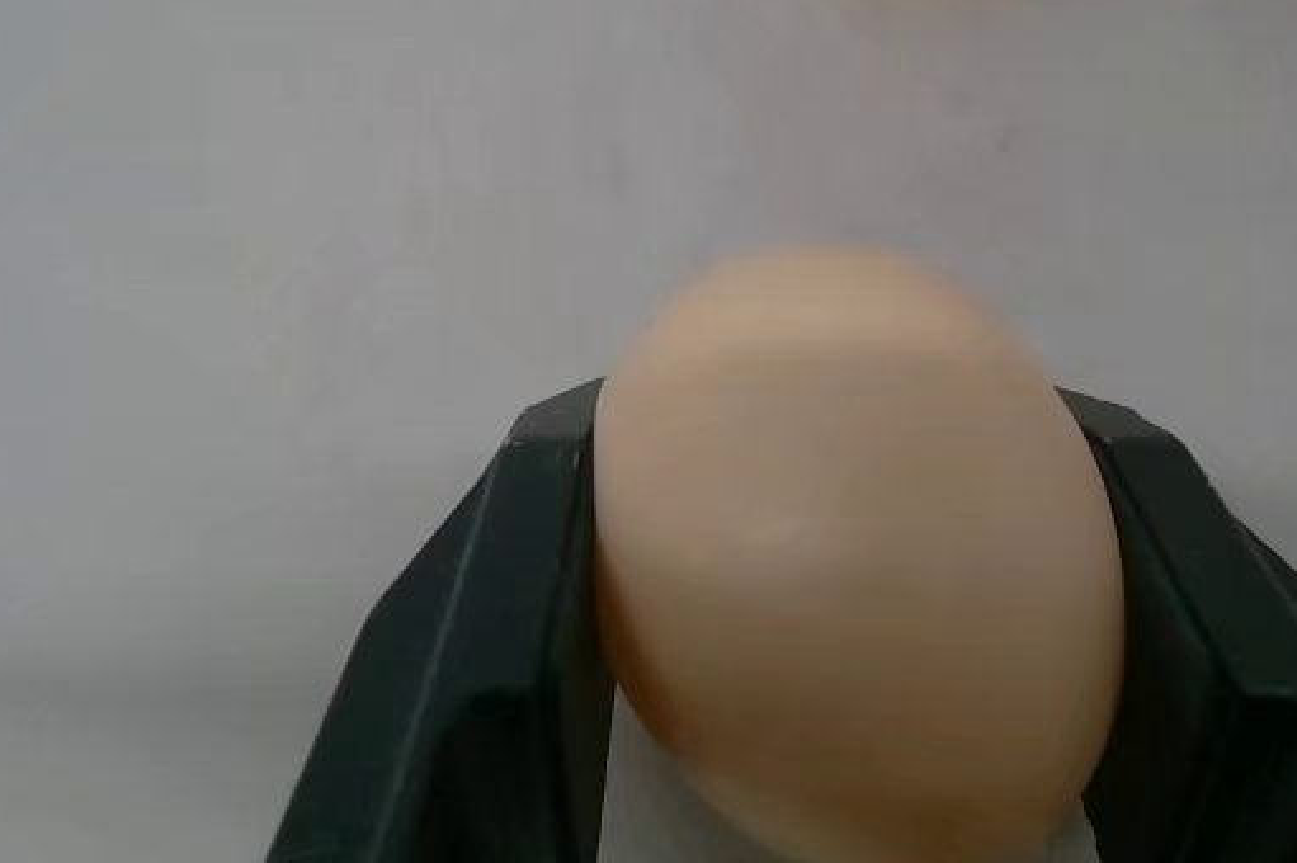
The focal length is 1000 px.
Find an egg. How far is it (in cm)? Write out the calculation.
Location: (861, 585)
Edges: (597, 568), (1120, 568)
Apparent size = 1120 - 597 = 523 px
Physical size ~ 3.6 cm
Distance = focal length * physical size / apparent size = 1000 * 3.6 / 523 = 6.9 cm
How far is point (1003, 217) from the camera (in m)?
0.119
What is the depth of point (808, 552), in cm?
6.5
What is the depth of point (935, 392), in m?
0.070
